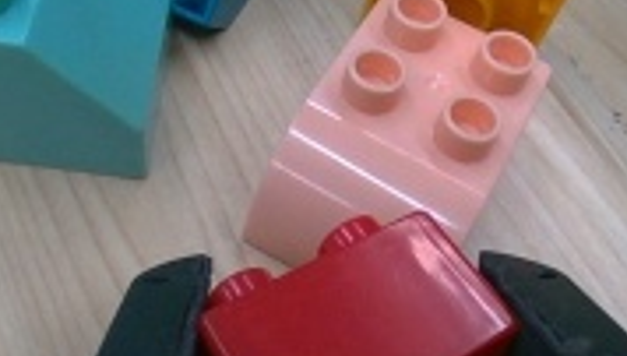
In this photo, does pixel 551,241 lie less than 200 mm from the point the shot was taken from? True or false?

True

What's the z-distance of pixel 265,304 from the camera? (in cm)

7.7 cm

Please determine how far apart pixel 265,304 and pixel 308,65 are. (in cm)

8.2 cm

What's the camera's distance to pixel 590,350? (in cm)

7.2 cm

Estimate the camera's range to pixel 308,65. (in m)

0.151 m

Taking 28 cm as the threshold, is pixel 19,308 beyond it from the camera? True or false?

False

